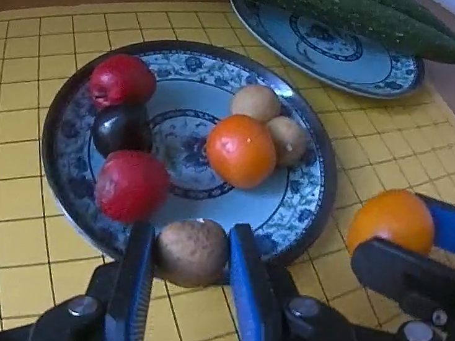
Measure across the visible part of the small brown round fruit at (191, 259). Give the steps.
Actual size ≈ 2.1 cm
Edge pixels: (190, 219), (193, 287)
Size in pixels = sqrt((193 - 190)^2 + (287 - 219)^2) = 68 px
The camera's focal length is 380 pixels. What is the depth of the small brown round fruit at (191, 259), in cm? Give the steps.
Distance = focal length * actual size / size in pixels = 380 * 2.1 / 68 = 11.7 cm
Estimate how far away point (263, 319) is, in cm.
7.5
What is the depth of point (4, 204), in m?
0.159
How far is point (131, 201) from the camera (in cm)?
14.4
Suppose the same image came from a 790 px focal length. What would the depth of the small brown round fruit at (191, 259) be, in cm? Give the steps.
Distance = focal length * actual size / size in pixels = 790 * 2.1 / 68 = 24.4 cm
